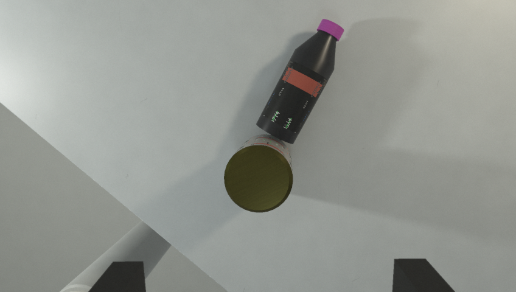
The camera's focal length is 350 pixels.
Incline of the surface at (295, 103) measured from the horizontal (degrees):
9 deg
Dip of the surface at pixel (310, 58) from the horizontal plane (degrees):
12 deg
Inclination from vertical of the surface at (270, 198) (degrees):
90 deg
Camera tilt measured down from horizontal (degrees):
81 deg
